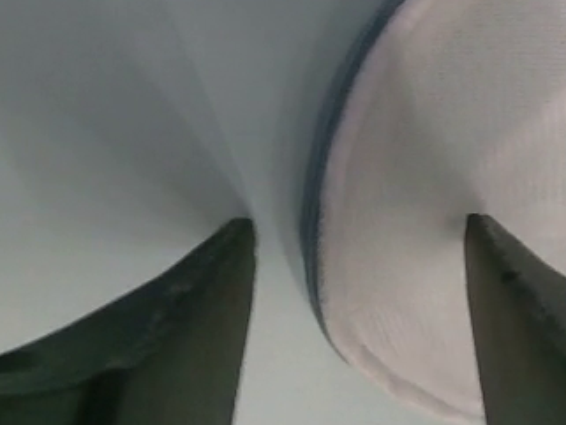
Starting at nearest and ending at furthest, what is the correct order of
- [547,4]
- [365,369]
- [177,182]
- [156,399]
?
[156,399] → [547,4] → [177,182] → [365,369]

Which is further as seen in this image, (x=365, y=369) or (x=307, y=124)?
(x=365, y=369)

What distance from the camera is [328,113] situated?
0.135m

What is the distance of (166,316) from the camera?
94 mm

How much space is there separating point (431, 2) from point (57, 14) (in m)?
0.066

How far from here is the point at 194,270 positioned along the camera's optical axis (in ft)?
0.368

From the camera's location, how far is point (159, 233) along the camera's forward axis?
150 millimetres

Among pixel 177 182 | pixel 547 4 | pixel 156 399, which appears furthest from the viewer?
pixel 177 182

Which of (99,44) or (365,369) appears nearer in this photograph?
(99,44)

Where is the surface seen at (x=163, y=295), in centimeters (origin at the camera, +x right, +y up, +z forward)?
(-1.7, -1.1, 10.1)

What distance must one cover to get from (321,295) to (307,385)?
0.033 metres

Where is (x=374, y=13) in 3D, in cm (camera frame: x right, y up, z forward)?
(1.7, 3.7, 12.2)

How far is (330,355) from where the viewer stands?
0.177m

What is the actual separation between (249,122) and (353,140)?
2.1cm

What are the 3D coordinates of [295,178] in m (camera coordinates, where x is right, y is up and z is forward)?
(0.003, 0.007, 0.143)

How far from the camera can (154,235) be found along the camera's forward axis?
150mm

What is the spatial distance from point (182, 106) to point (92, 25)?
2.2 cm

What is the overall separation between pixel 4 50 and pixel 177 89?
3.0 centimetres

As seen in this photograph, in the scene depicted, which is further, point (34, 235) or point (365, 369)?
point (365, 369)

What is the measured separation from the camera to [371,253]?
156mm

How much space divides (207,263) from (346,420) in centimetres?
9.7

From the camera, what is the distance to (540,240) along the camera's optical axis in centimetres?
15.3

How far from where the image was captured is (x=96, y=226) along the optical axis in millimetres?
148
